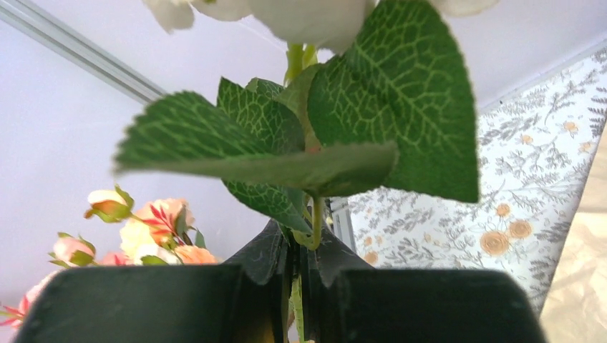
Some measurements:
In this photo, of the point at (76,137) and the point at (137,68), the more distant one is the point at (137,68).
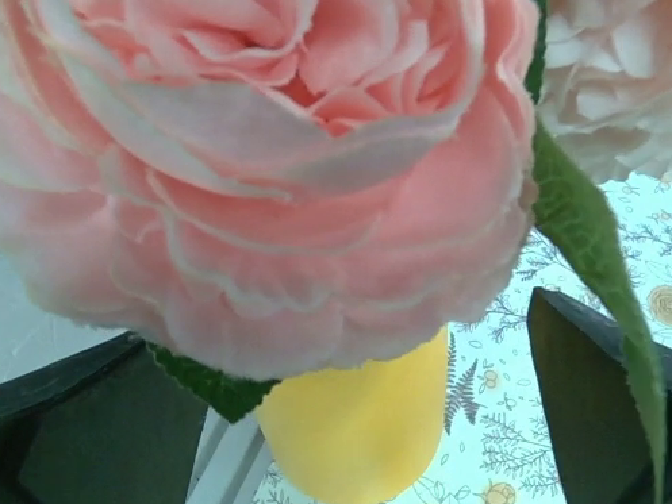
In this photo, of the point at (517,453) and the point at (42,220), the more distant one is the point at (517,453).
